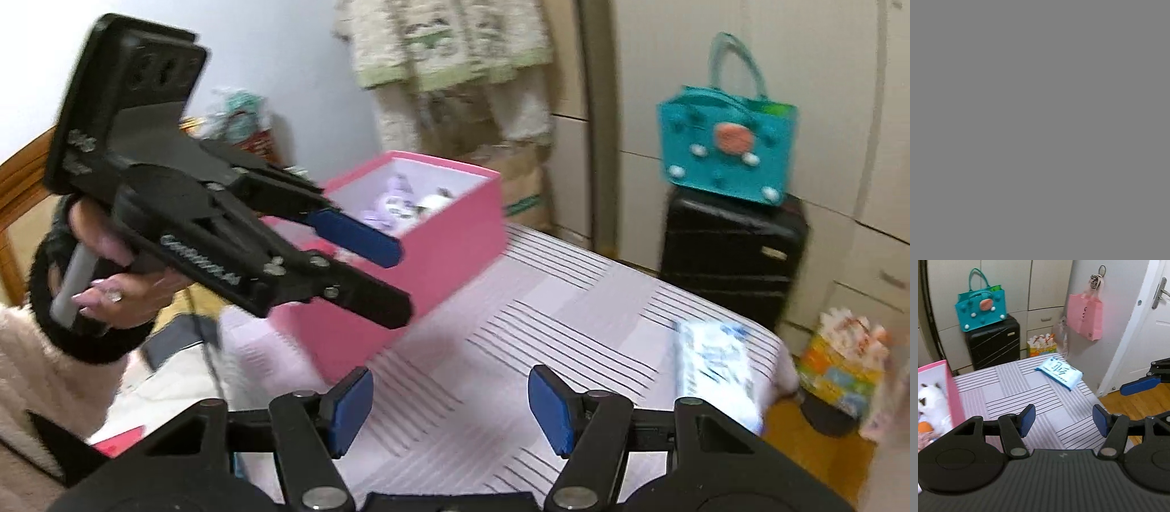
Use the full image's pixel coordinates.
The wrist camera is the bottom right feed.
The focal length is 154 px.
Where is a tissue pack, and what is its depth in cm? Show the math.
Pixel: (1059, 373)
Endpoints: (1044, 361), (1078, 382)
Size in the image = sqrt((1078 - 1044)**2 + (382 - 361)**2) = 40 px
True size ~ 11.4 cm
Depth = focal length * true size / size in the image = 154 * 11.4 / 40 = 43.9 cm
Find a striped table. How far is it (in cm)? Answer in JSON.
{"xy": [1011, 392], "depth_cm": 37.4}
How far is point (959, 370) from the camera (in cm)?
101.6
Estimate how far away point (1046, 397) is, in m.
0.38
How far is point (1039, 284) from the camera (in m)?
0.97
